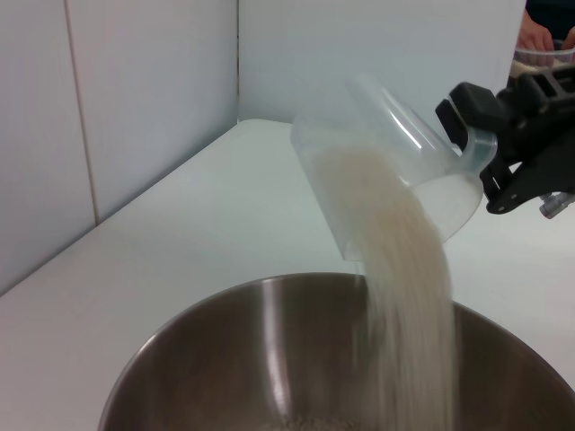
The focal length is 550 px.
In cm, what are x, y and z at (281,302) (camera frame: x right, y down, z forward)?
(0.0, 5.2, 33.8)

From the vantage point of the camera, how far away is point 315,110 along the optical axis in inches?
33.39

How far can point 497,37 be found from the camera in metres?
0.719

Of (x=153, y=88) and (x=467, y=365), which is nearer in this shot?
(x=467, y=365)

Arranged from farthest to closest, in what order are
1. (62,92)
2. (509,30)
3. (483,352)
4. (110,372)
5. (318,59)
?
(318,59)
(509,30)
(62,92)
(110,372)
(483,352)

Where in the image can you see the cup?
[404,153]

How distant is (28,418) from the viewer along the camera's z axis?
35.2 centimetres

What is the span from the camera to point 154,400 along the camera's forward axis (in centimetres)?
28.0

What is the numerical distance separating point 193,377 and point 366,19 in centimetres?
60.9

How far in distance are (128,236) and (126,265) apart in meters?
0.050

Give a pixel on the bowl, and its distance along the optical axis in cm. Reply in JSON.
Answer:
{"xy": [225, 360], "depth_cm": 32.3}

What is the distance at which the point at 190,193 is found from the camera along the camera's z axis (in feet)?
2.071

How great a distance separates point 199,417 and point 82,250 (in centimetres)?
26.7

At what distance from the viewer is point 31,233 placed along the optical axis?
0.481 m

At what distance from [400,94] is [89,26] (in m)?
0.452

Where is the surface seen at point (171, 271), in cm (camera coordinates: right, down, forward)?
(-10.0, 4.9, 49.5)

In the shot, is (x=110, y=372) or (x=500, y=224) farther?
(x=500, y=224)

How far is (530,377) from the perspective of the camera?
0.942ft

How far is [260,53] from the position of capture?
0.838 m
